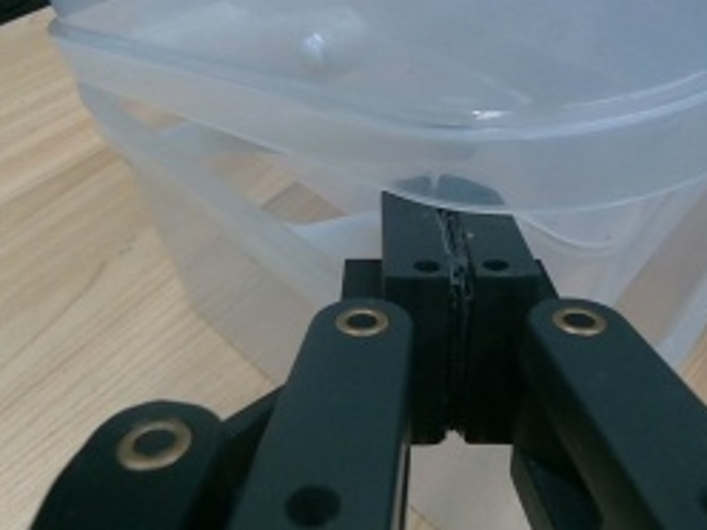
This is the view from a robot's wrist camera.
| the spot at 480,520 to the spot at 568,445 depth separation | 121 millimeters |
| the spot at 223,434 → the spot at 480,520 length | 145 millimeters |
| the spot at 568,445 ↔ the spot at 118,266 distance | 241 millimeters |
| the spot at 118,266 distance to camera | 271 millimeters |
